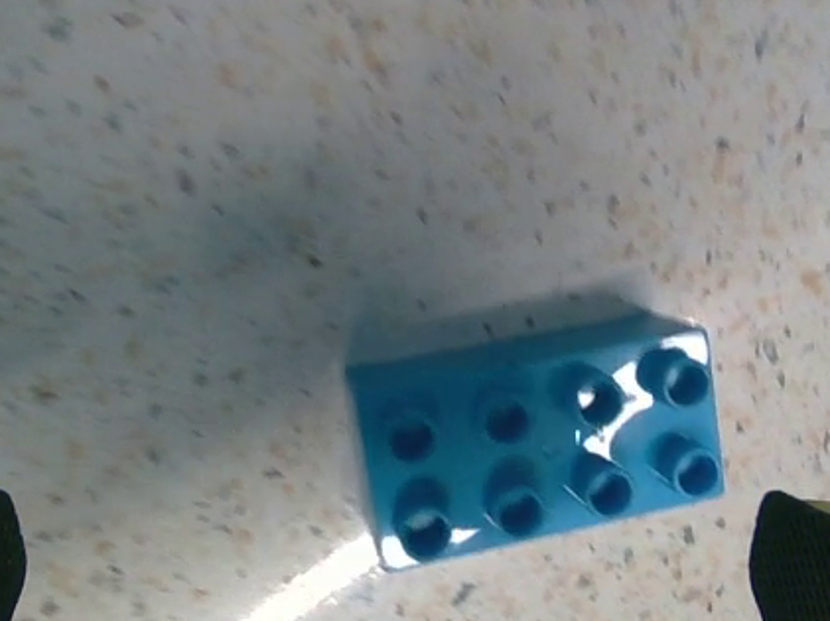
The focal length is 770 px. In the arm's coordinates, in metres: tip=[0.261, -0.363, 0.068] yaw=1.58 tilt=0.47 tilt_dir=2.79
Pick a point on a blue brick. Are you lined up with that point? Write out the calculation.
Blue brick: pixel (505, 442)
Spot straight below the gripper: (351, 454)
Error right in the picture ≈ 0.025 m
Error up in the picture ≈ 0.003 m
Picture right, in the arm's axes = (cos(yaw), sin(yaw)) = (cos(1.58), sin(1.58)) = (-0.009, 1.000)
Picture up, in the arm's axes = (-sin(yaw), cos(yaw)) = (-1.000, -0.009)
Move = error right × picture right + error up × picture up = 0.025 × (-0.009, 1.000) + 0.003 × (-1.000, -0.009) = (-0.003, 0.025) m
Target = tip + move = (0.261, -0.363) + (-0.003, 0.025) = (0.258, -0.338) m
Length of the move = √((-0.003)² + 0.025²) = 0.025 m
Lined up (within 0.02 m)? 0.025 ≥ 0.02, so no
